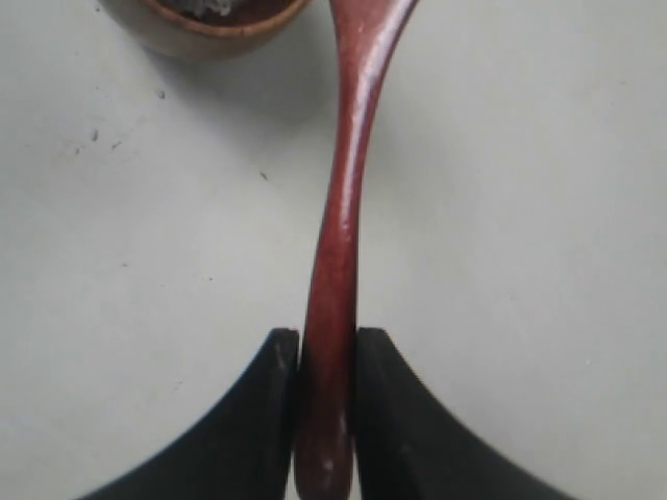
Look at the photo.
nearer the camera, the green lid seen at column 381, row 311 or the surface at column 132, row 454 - Not found
